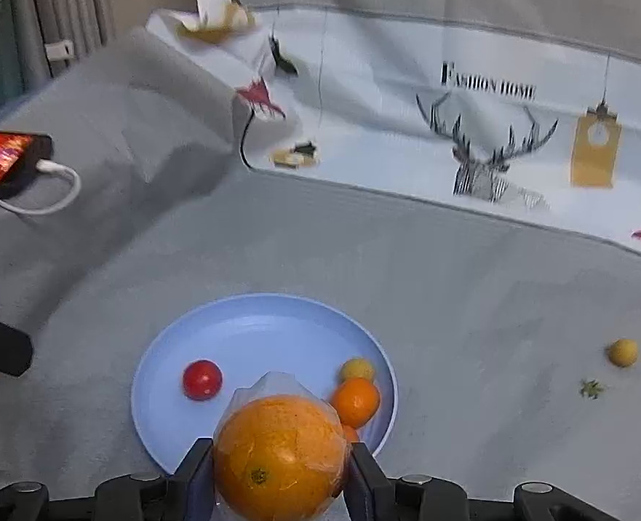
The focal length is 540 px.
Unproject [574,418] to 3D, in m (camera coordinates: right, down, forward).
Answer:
(0.210, 0.122, 0.398)

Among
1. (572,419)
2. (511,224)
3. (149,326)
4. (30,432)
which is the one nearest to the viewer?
(30,432)

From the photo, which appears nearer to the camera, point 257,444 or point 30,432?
point 257,444

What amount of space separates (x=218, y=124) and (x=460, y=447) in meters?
0.406

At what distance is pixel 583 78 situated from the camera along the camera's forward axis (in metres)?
0.613

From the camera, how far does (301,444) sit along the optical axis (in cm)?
12.1

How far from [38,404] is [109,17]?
94.7 cm

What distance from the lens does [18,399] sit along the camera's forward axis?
1.227 ft

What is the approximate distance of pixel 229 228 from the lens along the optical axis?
0.581 metres

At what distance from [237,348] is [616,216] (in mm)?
498

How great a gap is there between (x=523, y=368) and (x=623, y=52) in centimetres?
44.0

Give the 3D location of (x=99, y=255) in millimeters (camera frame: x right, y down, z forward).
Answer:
(-204, -8, 477)

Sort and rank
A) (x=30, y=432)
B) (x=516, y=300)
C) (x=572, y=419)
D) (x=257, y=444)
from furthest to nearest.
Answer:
(x=516, y=300)
(x=572, y=419)
(x=30, y=432)
(x=257, y=444)

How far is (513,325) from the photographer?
1.581 feet

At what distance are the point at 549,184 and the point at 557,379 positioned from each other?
31.6 centimetres

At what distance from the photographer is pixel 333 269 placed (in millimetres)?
535

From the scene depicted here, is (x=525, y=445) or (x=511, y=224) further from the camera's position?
(x=511, y=224)

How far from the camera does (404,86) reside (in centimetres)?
69.1

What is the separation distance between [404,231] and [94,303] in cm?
32.9

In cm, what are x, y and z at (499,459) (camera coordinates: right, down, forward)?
(13.5, 14.4, 37.0)

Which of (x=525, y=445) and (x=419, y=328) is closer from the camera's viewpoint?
(x=525, y=445)

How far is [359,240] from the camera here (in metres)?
0.574

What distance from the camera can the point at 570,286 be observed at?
526mm
